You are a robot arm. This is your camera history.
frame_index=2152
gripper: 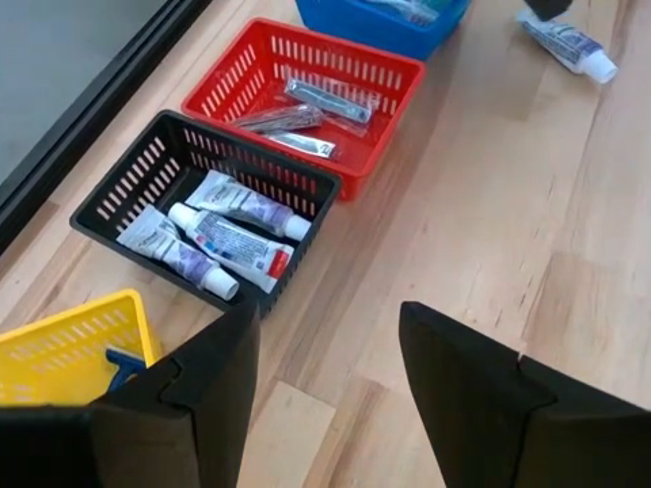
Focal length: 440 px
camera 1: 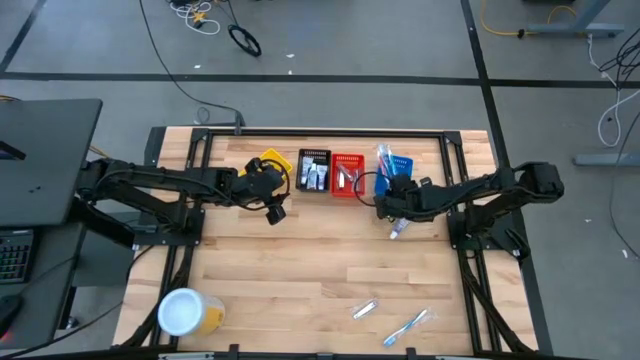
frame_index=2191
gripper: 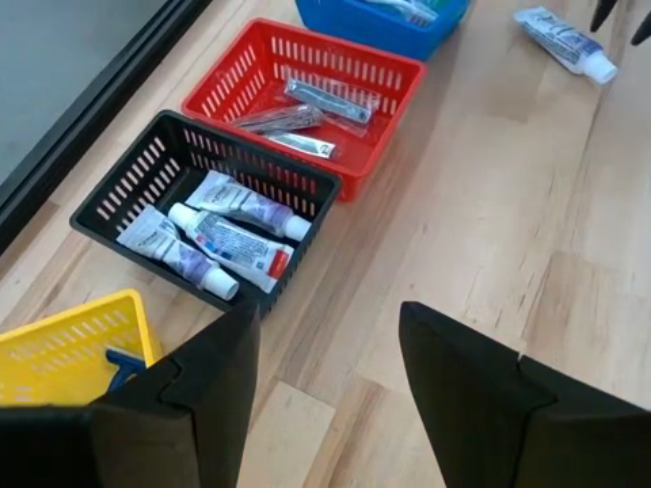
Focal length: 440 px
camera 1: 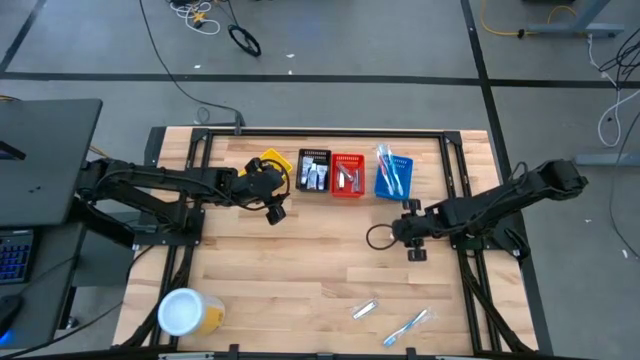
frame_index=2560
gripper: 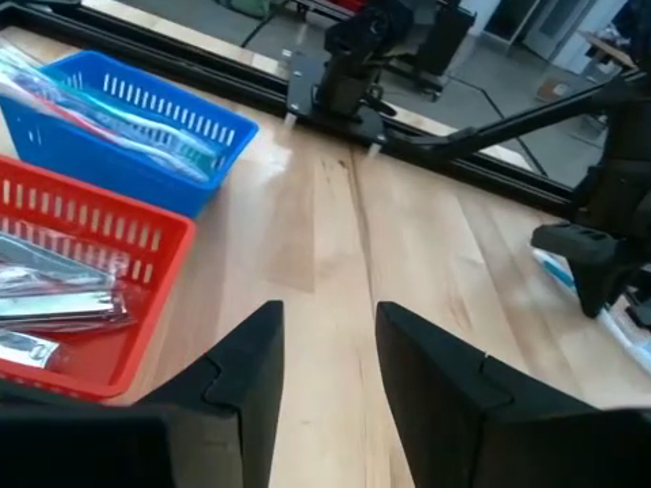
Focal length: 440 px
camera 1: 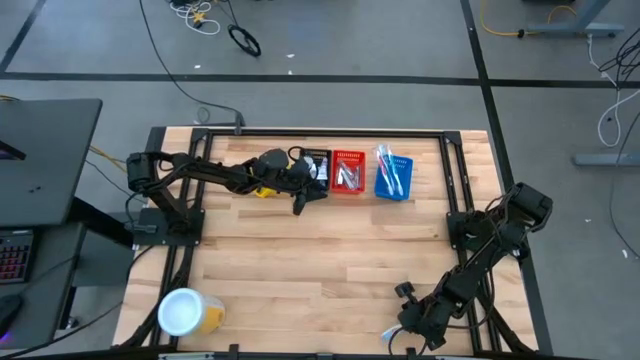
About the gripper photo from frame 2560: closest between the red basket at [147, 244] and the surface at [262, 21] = red basket at [147, 244]
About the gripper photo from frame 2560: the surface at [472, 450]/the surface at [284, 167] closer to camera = surface at [472, 450]
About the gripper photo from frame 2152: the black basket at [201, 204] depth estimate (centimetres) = 32.6
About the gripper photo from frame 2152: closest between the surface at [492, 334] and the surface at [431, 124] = surface at [492, 334]
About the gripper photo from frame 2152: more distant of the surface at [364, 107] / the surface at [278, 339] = surface at [364, 107]
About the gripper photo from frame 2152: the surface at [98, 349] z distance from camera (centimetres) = 27.8
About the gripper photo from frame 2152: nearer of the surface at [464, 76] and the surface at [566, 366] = surface at [566, 366]
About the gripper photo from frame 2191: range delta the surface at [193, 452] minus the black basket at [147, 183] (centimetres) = -26.9
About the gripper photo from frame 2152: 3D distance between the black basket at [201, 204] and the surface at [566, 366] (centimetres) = 26.9
